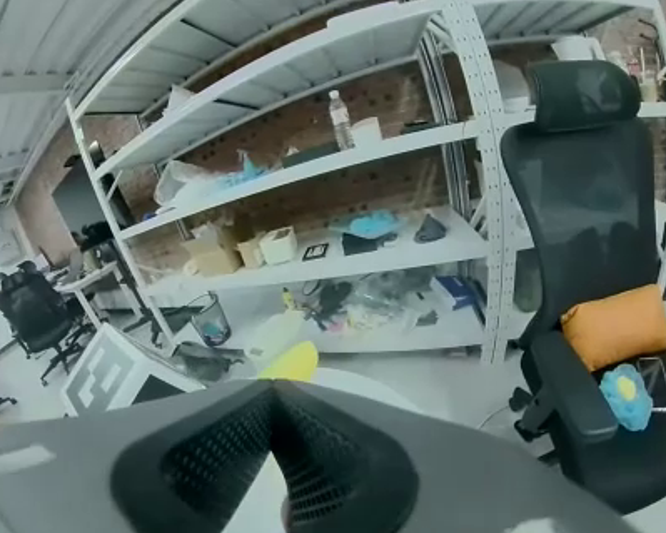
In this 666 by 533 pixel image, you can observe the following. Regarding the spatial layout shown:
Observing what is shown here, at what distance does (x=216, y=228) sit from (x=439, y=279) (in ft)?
3.860

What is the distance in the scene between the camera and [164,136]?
987 mm

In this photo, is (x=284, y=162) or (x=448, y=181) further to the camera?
(x=448, y=181)

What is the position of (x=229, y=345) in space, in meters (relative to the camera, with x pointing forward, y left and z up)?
(1.383, 0.600, -0.478)

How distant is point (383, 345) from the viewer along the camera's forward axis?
1156 millimetres

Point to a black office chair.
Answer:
[585,204]

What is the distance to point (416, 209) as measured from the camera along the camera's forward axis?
1477mm

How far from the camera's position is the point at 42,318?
1.489m

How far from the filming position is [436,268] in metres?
1.477

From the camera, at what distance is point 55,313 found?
1.607 meters

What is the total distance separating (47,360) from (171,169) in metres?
3.125

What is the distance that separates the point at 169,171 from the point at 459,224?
4.677 ft

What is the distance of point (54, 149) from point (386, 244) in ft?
12.088

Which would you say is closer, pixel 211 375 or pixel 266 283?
pixel 266 283

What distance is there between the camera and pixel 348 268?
3.364ft

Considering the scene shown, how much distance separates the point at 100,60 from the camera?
43.84 inches

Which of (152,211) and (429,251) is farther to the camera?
(152,211)

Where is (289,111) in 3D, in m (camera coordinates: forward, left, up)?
(1.317, 0.221, 0.909)
